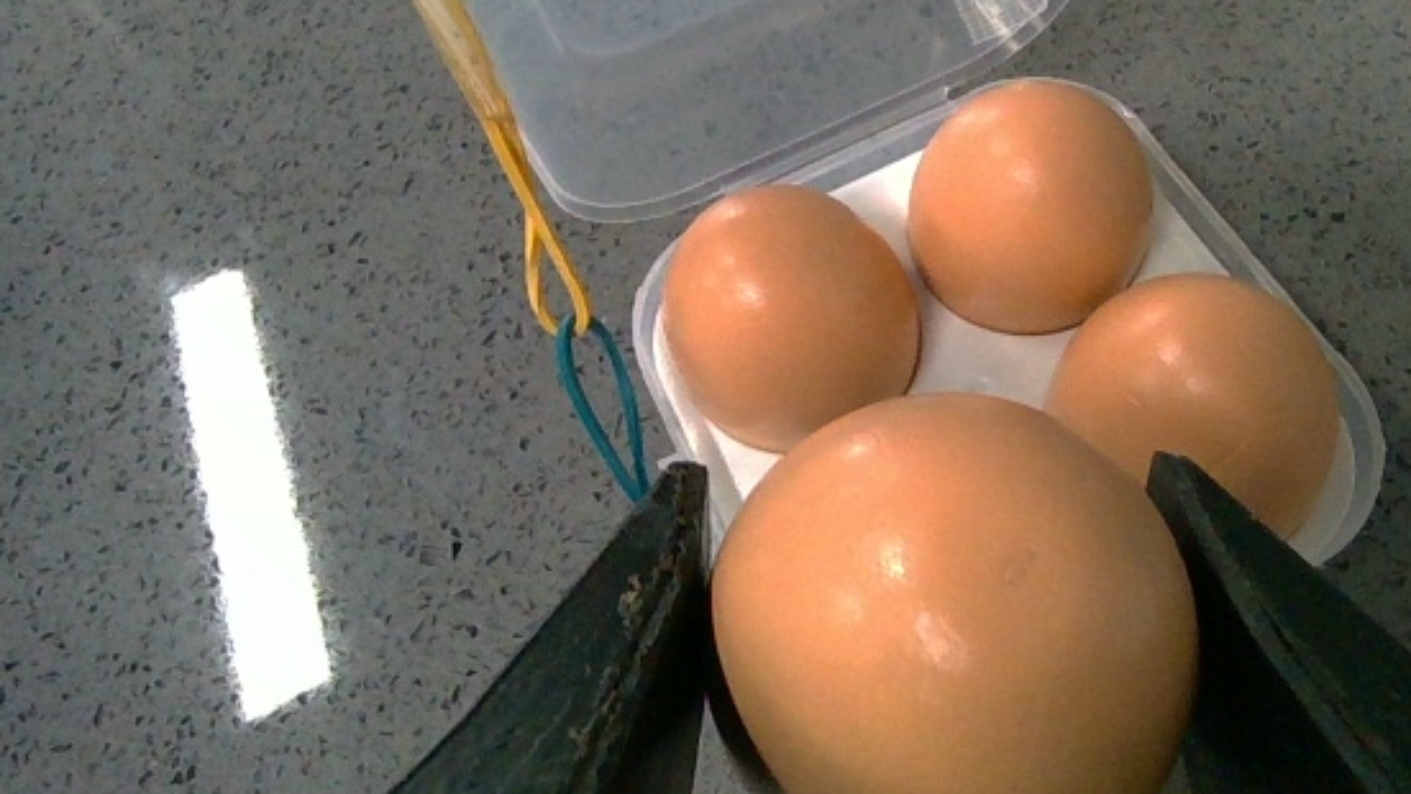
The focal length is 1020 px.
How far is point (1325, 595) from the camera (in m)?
0.08
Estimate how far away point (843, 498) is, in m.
0.08
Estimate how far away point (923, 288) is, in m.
0.18
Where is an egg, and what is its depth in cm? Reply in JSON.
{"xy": [953, 613], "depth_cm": 7.2}
